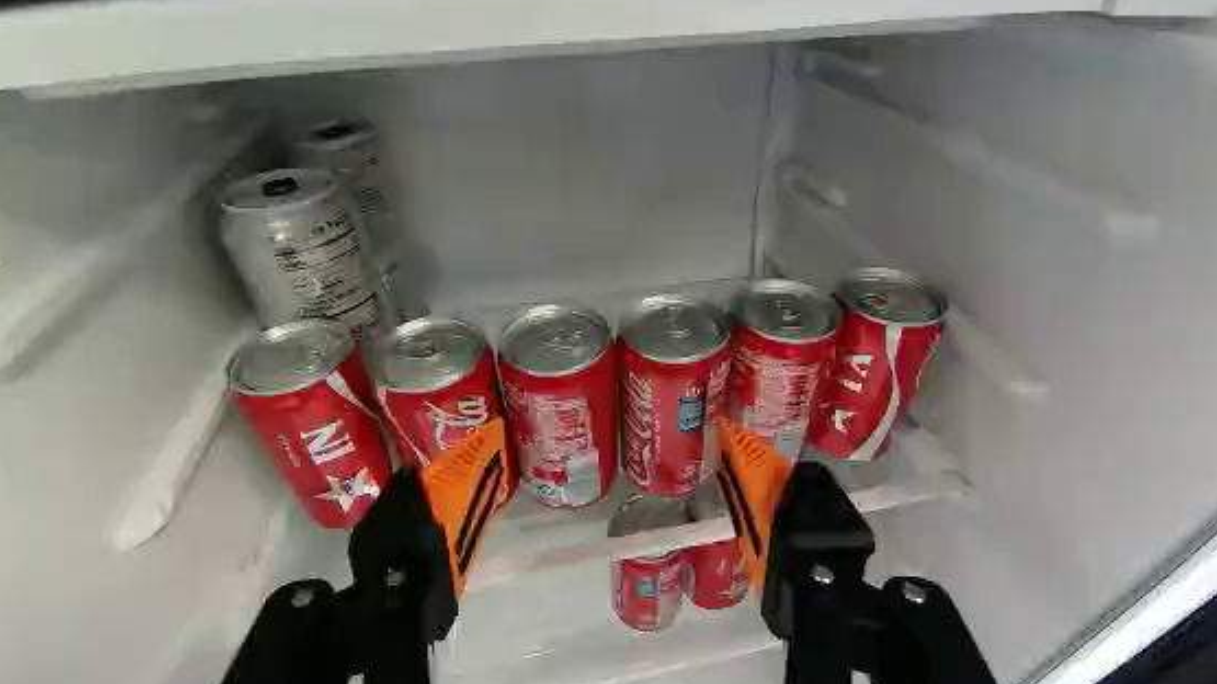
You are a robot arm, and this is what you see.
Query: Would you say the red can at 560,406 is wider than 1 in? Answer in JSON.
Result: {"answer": true}
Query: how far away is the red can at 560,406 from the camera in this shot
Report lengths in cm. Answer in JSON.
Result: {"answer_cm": 24.0}
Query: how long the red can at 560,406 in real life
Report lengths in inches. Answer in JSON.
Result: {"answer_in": 4.3}
